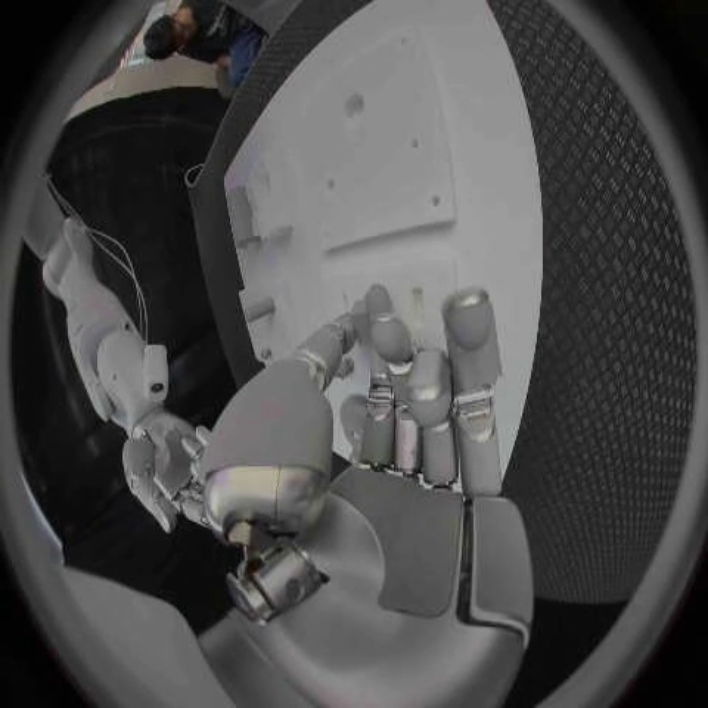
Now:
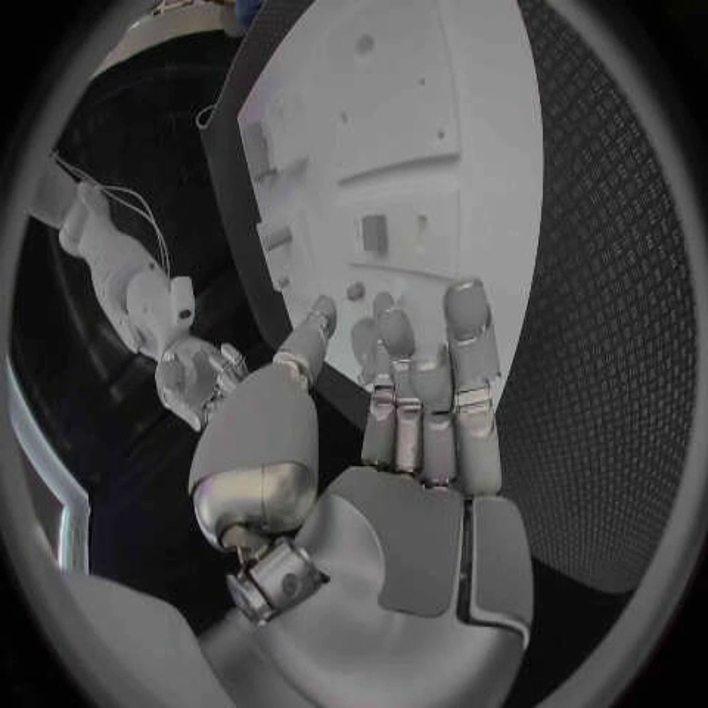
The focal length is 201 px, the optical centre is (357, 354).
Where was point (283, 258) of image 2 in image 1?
[266, 331]
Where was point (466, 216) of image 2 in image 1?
[463, 285]
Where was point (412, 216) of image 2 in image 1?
[405, 288]
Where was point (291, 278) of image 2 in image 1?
[273, 350]
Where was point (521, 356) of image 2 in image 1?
[524, 419]
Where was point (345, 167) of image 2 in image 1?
[332, 237]
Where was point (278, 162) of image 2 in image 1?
[261, 230]
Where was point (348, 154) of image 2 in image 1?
[336, 222]
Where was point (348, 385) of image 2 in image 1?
[337, 461]
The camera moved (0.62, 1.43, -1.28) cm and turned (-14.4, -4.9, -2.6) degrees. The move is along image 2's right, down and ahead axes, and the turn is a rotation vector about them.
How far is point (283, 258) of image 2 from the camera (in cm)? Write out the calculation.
In image 1: (266, 331)
Lens distortion: too large to triangulate
Depth by eye ≈ 28.5 cm
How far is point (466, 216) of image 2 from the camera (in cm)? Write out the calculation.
In image 1: (463, 285)
Lens distortion: too large to triangulate
Depth by eye ≈ 10.6 cm
